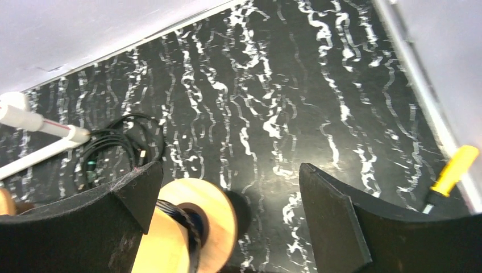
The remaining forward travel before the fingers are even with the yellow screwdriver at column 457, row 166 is 10.3 cm.
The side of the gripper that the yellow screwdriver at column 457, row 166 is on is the right.
